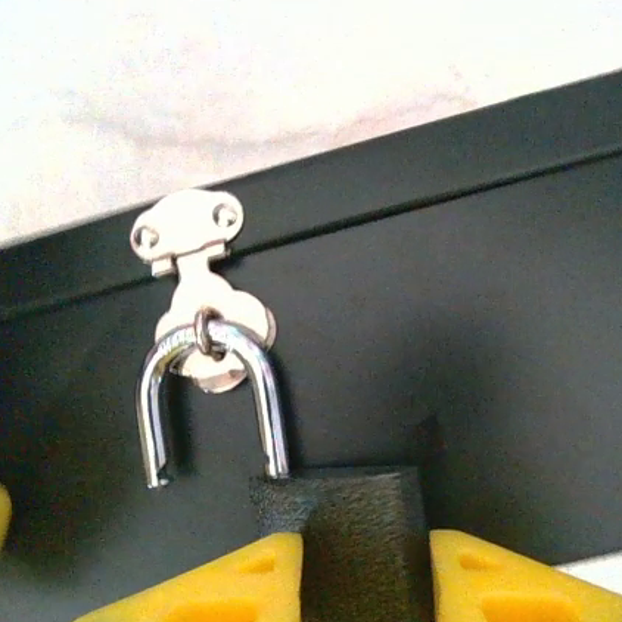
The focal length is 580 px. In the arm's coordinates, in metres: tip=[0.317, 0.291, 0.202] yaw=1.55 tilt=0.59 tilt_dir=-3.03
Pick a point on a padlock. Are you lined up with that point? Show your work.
Padlock: pixel (367, 597)
Spot straight below the gripper: (367, 563)
Error right in the image ≈ 0.000 m
Error up in the image ≈ -0.003 m
Image right, in the arm's axes = (cos(yaw), sin(yaw)) = (cos(1.55), sin(1.55)) = (0.021, 1.000)
Image up, in the arm's axes = (-sin(yaw), cos(yaw)) = (-1.000, 0.021)
Move = error right · image right + error up · image up = 0.000 · (0.021, 1.000) + (-0.003) · (-1.000, 0.021) = (0.003, 0.000) m
Goal = tip + move = (0.317, 0.291) + (0.003, 0.000) = (0.320, 0.291) m
Distance to move = √(0.003² + 0.000²) = 0.003 m
Lined up (within 0.02 m)? 0.003 < 0.02, so yes
